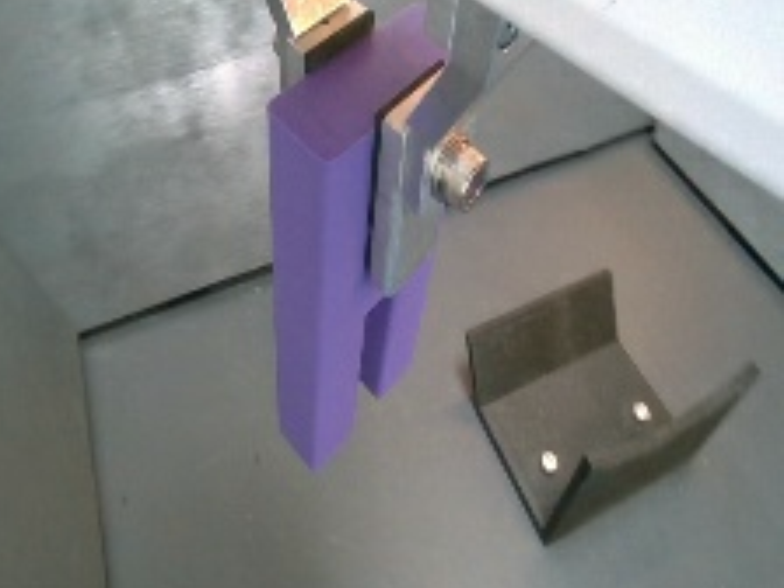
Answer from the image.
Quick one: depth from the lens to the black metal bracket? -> 363 millimeters
